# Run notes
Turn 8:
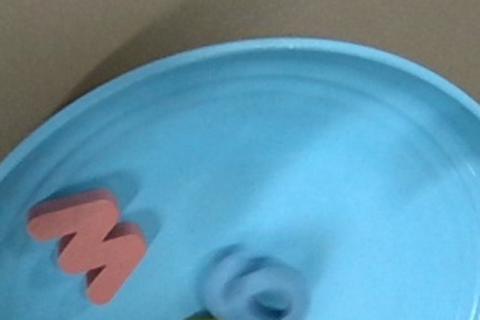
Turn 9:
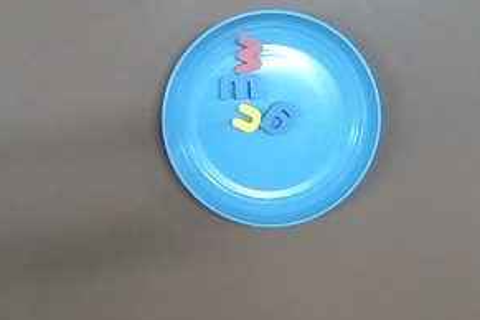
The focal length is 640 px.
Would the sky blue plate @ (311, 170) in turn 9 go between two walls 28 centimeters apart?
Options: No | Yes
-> Yes
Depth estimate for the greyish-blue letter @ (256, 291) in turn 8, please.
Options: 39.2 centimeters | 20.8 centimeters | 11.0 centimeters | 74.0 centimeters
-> 20.8 centimeters
